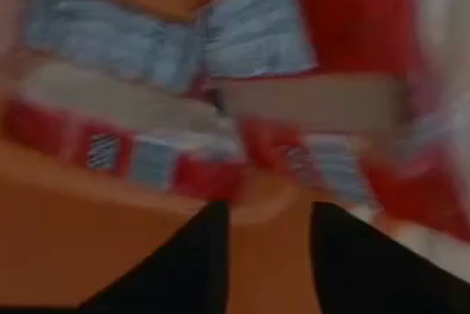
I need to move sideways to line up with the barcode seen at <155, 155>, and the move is 5.9 centimetres left.
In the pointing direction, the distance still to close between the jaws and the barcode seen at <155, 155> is 16.1 centimetres.
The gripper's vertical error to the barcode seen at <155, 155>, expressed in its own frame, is 4.6 centimetres down.
